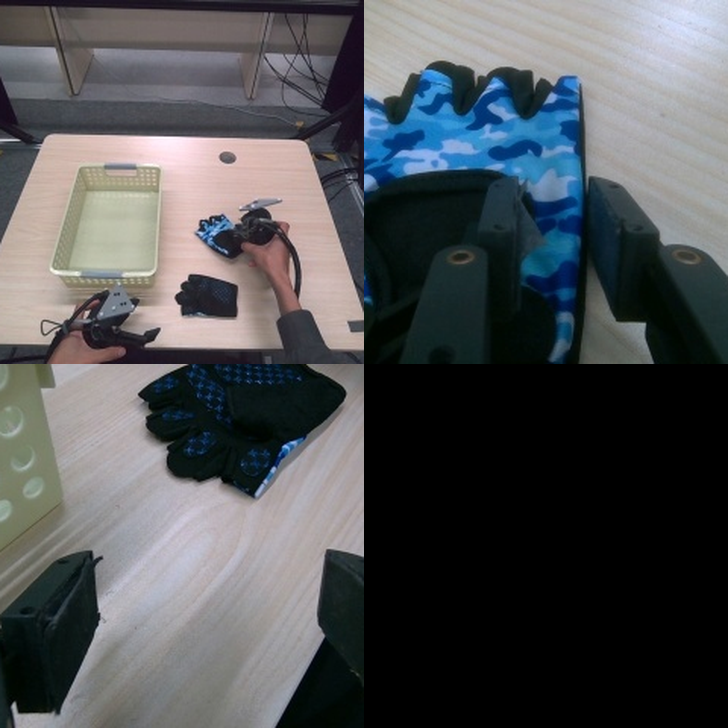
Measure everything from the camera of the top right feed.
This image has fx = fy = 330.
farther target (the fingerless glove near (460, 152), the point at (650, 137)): the point at (650, 137)
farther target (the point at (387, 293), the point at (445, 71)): the point at (445, 71)
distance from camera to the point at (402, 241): 9 cm
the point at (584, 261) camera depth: 9 cm
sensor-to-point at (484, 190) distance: 10 cm
